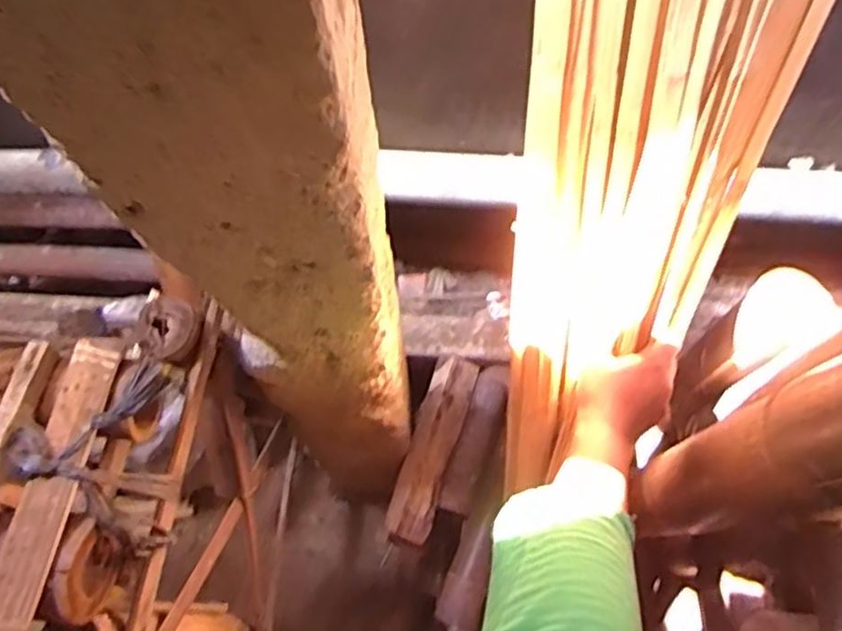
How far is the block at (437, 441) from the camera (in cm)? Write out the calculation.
Edges: (460, 357), (401, 543)
Physical size ≈ 31.7 cm
Size in the image = sqrt((460 - 401)^2 + (543 - 357)^2) = 195 px
Focal length ≈ 660 px
Distance from the camera = focal length * physical size / size in the image = 660 * 31.7 / 195 = 107.3 cm
